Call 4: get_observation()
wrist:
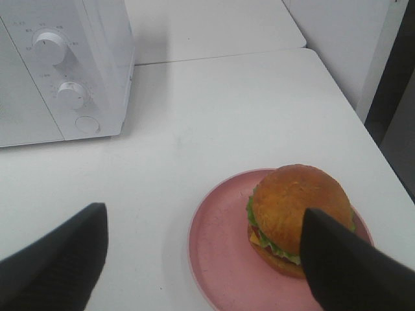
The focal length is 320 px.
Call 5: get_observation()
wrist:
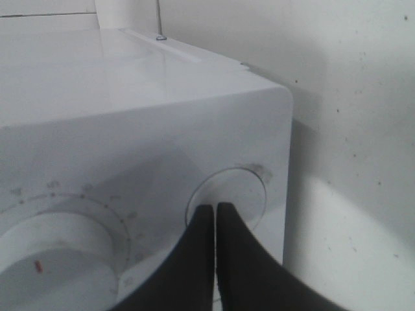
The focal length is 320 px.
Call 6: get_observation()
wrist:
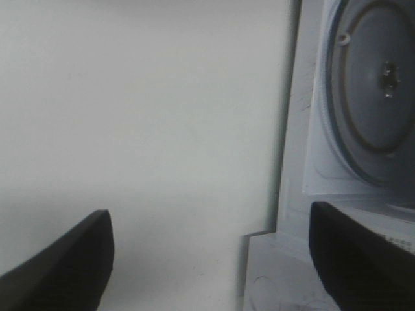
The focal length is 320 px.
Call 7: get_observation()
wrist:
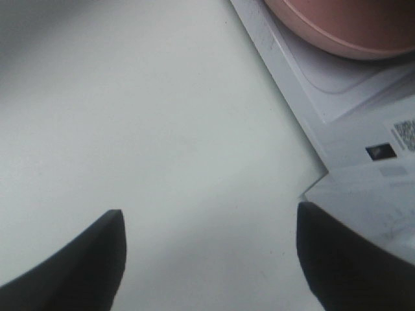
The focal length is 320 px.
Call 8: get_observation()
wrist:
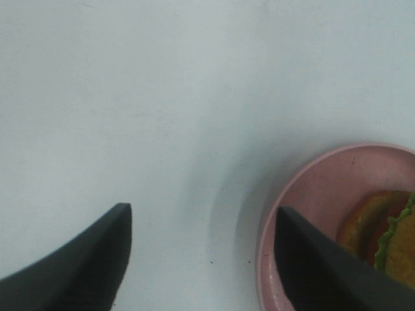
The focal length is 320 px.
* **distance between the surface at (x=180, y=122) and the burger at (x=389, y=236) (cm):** 17.4
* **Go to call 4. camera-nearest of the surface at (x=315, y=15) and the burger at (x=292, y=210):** burger at (x=292, y=210)
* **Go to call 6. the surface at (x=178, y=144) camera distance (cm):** 28.3
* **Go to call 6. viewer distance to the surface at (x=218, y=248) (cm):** 31.3
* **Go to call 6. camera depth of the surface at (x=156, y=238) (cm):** 27.7
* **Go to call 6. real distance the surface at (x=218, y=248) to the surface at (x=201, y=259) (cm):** 1.9
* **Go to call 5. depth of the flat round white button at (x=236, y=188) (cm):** 12.5
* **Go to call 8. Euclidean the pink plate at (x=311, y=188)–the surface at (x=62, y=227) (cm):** 19.8
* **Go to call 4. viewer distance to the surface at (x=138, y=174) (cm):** 50.2
